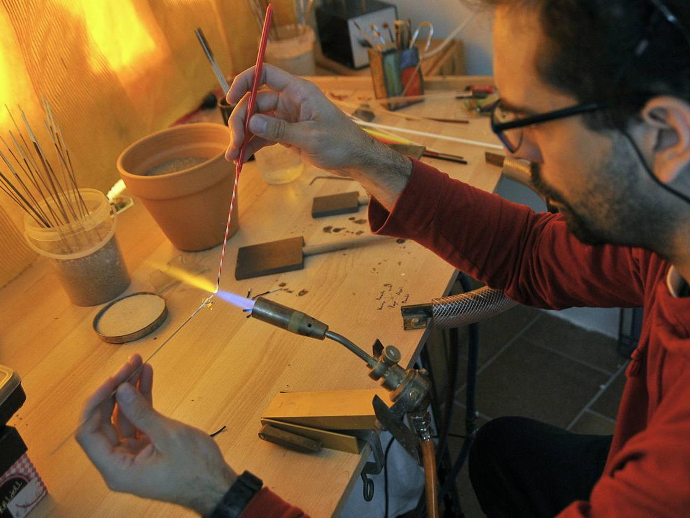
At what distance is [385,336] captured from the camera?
3.59 feet

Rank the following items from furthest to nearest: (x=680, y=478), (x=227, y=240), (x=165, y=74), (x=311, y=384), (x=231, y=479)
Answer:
(x=165, y=74) → (x=227, y=240) → (x=311, y=384) → (x=231, y=479) → (x=680, y=478)

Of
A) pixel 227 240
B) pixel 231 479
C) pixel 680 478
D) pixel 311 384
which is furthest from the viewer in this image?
pixel 227 240

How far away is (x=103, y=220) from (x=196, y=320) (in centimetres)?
27

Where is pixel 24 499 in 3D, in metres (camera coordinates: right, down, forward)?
(-0.44, 0.33, 0.92)

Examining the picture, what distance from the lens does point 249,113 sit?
111cm

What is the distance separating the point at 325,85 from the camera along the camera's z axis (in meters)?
1.97

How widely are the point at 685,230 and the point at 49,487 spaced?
923 mm

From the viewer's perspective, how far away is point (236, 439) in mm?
965

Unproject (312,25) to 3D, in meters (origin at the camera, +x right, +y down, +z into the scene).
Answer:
(-0.11, -0.80, 2.28)

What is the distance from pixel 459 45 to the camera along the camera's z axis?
2151mm

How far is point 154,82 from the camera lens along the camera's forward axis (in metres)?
1.76

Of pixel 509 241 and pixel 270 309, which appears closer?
pixel 270 309

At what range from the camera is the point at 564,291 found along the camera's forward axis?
1.13m

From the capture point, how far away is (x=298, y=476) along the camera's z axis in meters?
0.90

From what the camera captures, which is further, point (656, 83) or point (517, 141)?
point (517, 141)

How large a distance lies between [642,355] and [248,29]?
5.35 ft

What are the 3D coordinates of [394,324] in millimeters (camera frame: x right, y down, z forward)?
(84, 110, 1118)

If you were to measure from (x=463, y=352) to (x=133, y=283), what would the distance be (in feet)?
4.49

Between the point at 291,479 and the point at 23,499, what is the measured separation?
38 cm

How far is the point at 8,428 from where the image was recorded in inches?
35.9

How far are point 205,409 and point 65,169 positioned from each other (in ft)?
2.33

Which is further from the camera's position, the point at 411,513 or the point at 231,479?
the point at 411,513
